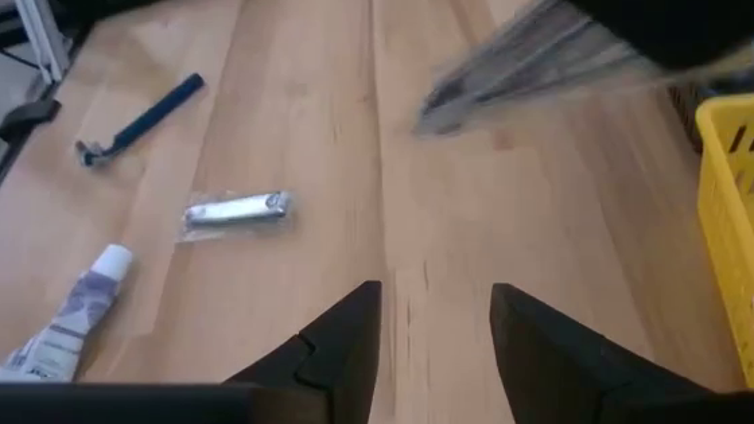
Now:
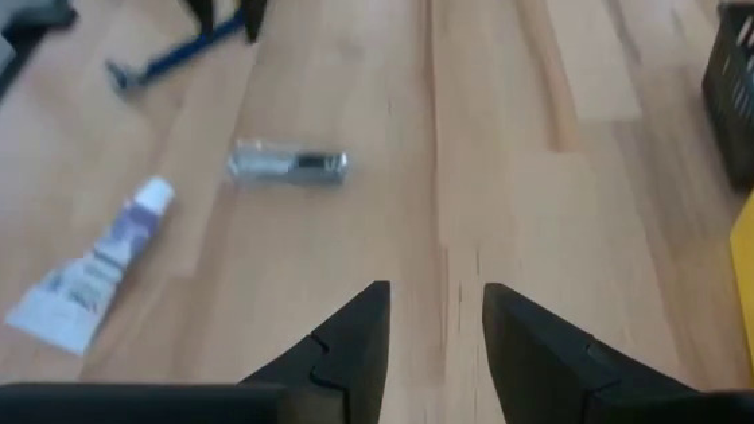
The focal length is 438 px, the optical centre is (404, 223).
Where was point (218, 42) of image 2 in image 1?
[179, 105]
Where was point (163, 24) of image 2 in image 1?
[131, 99]
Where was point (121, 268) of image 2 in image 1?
[81, 337]
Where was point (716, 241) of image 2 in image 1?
[686, 215]
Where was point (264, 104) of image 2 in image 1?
[218, 155]
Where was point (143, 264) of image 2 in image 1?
[104, 330]
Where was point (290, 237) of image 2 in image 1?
[240, 282]
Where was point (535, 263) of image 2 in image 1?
[486, 271]
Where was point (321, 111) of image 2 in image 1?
[270, 152]
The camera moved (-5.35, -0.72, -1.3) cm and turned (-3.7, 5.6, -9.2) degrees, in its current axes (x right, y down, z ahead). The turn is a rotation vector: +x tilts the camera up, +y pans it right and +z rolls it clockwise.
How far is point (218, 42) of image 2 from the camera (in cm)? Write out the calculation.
In image 1: (179, 105)
Lens distortion: small
Without the rotation = (179, 105) rotated by (3.7, -5.6, 9.2) degrees = (142, 25)
Shift in x = 142 - 218 = -76 px
Pixels from centre = 142 - 404 = -262 px
Depth = (focal length * move right - pixels from centre * move ahead) / shift = (438 * (-5.35) - (-262) * (-1.3)) / (-76) = (-2343.3 - 340.6) / (-76) = -2683.9 / (-76) = 35.3 cm
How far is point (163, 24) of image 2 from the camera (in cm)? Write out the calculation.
In image 1: (131, 99)
Lens distortion: small
Without the rotation = (131, 99) rotated by (3.7, -5.6, 9.2) degrees = (88, 8)
Shift in x = 88 - 163 = -75 px
Pixels from centre = 88 - 404 = -316 px
Depth = (focal length * move right - pixels from centre * move ahead) / shift = (438 * (-5.35) - (-316) * (-1.3)) / (-75) = (-2343.3 - 410.8) / (-75) = -2754.1 / (-75) = 36.7 cm
